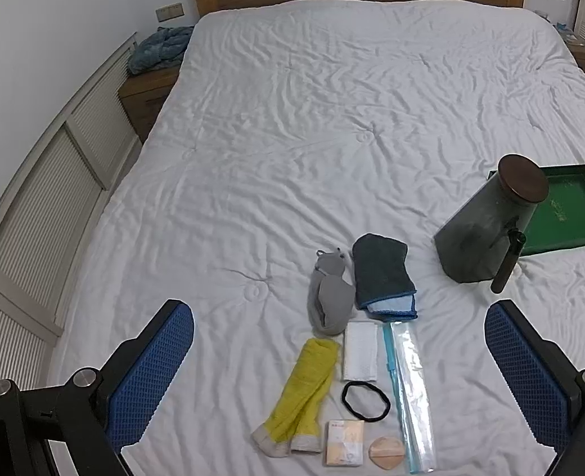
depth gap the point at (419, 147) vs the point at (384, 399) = 0.288 metres
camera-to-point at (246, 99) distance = 0.963 metres
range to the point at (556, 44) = 0.937 metres
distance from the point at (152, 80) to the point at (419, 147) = 1.365 metres
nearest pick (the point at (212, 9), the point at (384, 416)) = the point at (384, 416)
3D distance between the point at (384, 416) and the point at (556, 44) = 1.477 metres
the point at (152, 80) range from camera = 1.484 metres
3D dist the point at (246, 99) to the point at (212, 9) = 0.951 metres
